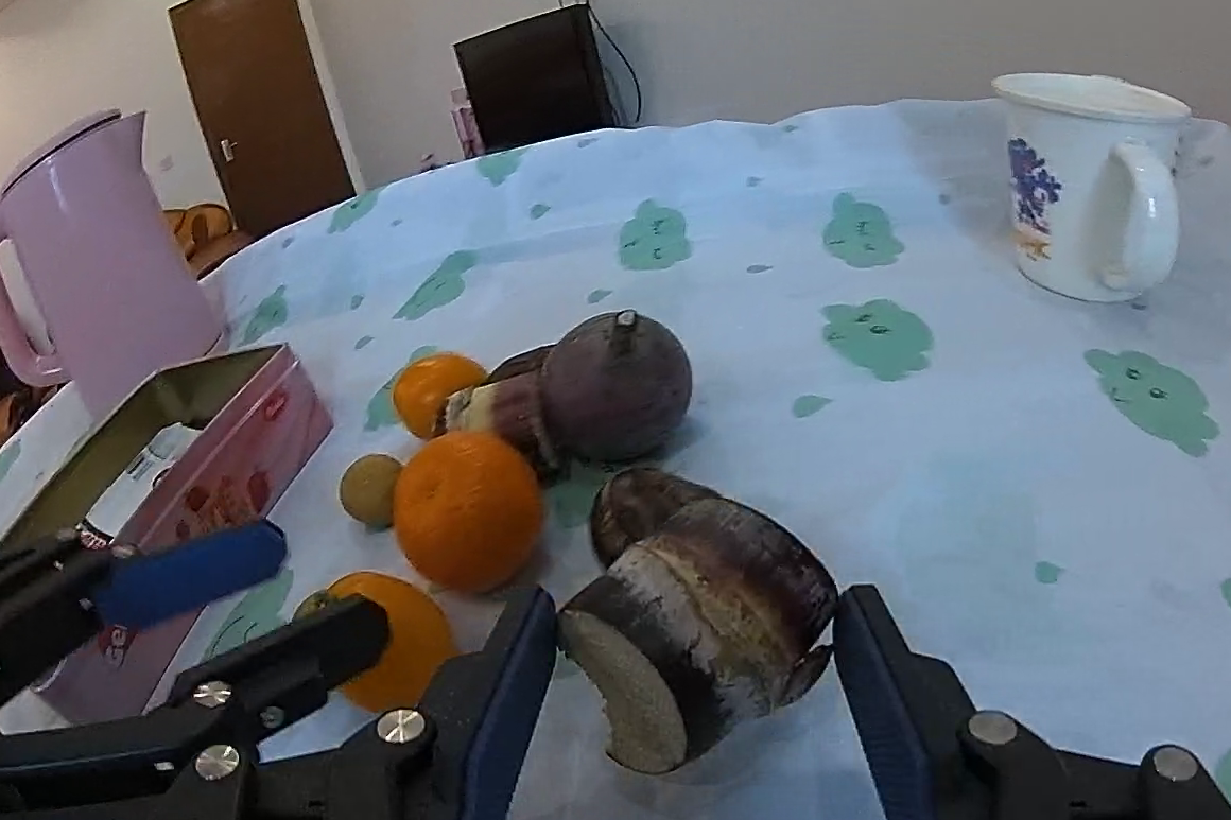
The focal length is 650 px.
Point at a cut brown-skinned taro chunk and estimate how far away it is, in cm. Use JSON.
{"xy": [697, 631], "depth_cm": 10.1}
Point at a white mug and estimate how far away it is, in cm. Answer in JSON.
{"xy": [1093, 143], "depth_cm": 21.4}
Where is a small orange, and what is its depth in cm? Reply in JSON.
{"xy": [468, 498], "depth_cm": 17.0}
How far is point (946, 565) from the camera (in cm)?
16.5
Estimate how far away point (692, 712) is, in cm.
9.9
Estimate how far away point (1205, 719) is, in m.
0.108
